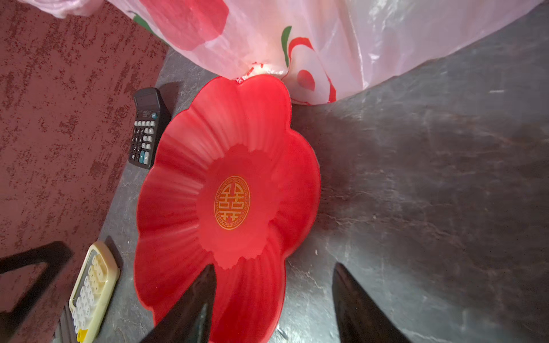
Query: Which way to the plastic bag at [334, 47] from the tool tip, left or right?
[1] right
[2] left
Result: 1
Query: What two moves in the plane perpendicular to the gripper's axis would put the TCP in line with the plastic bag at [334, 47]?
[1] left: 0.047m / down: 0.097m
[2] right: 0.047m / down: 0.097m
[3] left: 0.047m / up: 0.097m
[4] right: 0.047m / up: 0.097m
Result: 4
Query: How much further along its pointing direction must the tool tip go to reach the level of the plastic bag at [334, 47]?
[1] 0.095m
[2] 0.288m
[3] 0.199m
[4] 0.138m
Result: 1
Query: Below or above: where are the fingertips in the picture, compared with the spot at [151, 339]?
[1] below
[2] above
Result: 2
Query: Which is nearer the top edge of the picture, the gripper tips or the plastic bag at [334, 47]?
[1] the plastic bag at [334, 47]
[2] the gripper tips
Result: 1
